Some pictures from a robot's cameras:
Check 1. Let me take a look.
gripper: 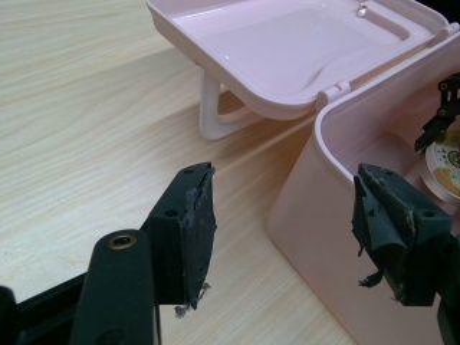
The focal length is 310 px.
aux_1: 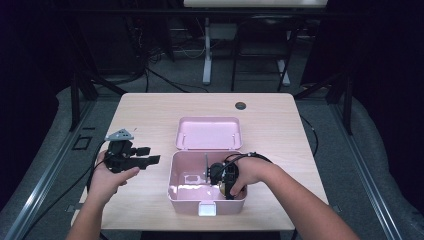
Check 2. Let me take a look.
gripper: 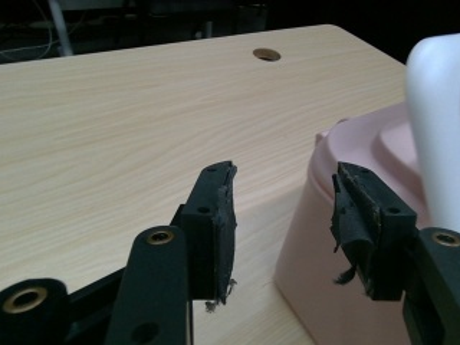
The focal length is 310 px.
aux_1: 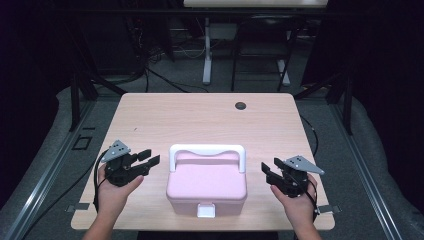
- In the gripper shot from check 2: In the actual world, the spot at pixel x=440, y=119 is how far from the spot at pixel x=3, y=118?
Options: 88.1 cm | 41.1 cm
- 41.1 cm
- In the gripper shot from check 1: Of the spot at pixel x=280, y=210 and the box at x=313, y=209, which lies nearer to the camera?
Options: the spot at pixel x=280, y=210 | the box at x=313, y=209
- the box at x=313, y=209
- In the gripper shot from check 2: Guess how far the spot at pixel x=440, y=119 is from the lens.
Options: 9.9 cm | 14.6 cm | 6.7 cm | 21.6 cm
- 9.9 cm
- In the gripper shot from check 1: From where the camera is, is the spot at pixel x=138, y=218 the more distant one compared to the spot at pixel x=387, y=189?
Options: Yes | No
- Yes
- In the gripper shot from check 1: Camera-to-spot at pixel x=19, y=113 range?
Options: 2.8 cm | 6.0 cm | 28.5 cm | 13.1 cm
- 28.5 cm
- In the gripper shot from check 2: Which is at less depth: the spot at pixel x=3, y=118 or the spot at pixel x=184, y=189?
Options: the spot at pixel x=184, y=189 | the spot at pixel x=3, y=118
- the spot at pixel x=184, y=189
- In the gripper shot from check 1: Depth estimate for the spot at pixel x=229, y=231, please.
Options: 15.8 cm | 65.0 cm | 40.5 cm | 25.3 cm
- 25.3 cm
